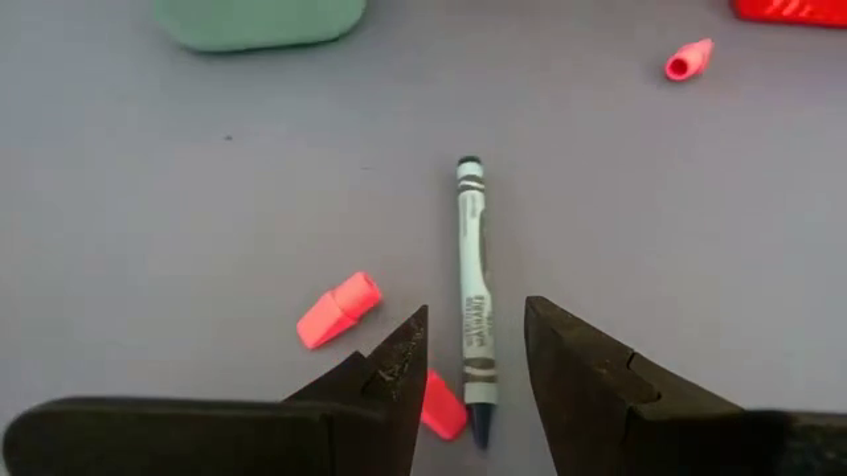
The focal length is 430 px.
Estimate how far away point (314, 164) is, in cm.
15.6
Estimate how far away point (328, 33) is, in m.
0.182
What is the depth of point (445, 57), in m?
0.186
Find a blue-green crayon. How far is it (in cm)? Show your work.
Location: (478, 319)
Edges: (467, 157), (483, 449)
Size in pixels = sqrt((483 - 467)^2 + (449 - 157)^2) = 292 px
Actual size: about 9.0 cm
Depth = focal length * actual size / size in pixels = 430 * 9.0 / 292 = 13.3 cm
